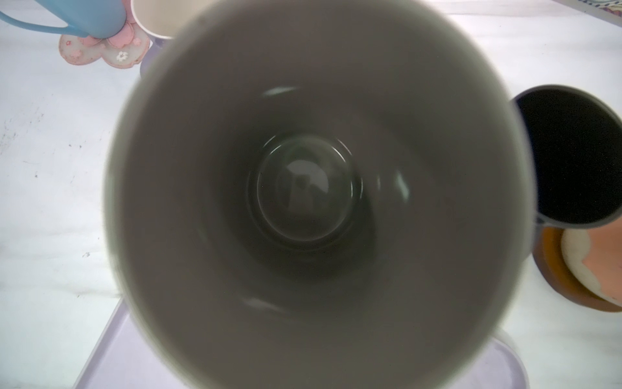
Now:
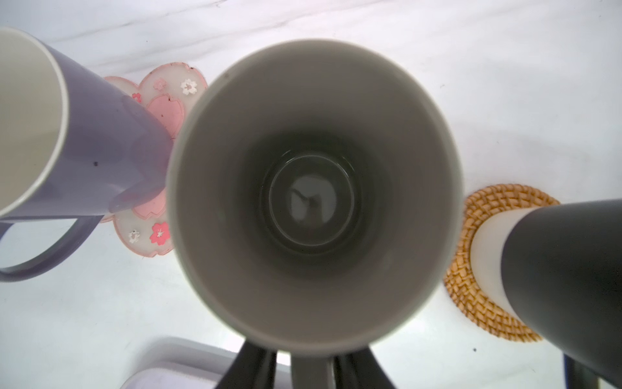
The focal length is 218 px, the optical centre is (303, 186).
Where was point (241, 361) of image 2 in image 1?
on the gripper
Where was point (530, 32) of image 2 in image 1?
[495, 54]
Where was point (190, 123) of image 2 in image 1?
moved
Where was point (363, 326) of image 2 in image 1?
on the gripper
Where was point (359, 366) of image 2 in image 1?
on the gripper
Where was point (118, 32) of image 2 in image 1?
out of view
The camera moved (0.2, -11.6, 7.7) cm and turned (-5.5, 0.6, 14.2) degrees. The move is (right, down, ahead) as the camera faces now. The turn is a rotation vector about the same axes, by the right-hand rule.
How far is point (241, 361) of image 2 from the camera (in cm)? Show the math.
In image 1: it moves with the camera, so can't triangulate
Depth by eye ≈ 6.1 cm
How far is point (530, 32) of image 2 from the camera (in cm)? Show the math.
In image 1: (495, 54)
Lens distortion: small, but non-square pixels can throw off triangulation
Depth by eye ≈ 18.1 cm
